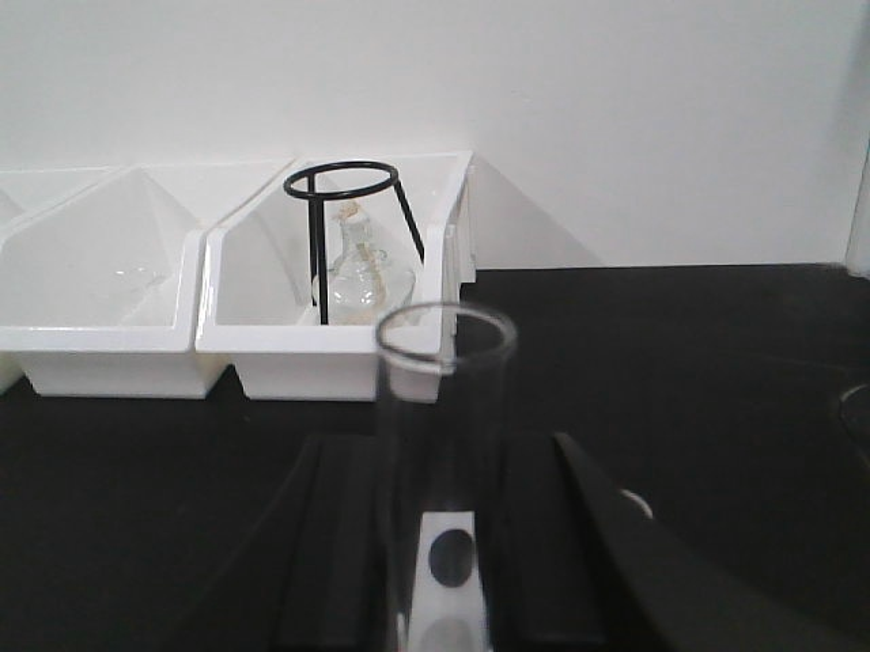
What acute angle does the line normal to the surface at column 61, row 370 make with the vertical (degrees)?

79

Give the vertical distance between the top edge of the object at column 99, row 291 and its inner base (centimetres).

9.8

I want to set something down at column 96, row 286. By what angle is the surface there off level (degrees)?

80

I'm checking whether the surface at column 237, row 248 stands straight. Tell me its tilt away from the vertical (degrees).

2

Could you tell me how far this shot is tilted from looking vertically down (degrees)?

61

